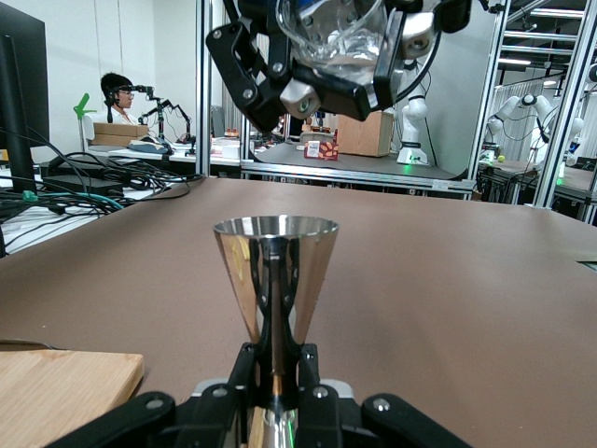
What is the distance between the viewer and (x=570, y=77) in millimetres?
1113

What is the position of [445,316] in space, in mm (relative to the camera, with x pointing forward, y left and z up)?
(433, -173, -107)

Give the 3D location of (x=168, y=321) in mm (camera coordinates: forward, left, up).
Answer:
(376, 139, -98)

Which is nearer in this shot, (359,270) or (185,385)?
(185,385)

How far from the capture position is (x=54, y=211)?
728mm

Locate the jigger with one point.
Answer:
(275, 271)

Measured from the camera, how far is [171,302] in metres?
0.413

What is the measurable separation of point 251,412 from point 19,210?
72.2cm

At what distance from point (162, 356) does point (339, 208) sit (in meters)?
0.699

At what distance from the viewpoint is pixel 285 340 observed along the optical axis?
12.5cm

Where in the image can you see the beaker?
(338,29)

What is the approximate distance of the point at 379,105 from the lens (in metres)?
0.263

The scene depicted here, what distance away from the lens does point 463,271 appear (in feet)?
1.936

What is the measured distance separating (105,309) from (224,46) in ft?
0.970

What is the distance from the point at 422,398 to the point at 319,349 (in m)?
0.101

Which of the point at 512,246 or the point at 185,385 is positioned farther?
the point at 512,246

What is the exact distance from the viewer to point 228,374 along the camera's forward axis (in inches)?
12.03

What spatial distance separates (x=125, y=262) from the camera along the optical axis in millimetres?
511

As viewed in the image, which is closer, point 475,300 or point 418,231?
point 475,300
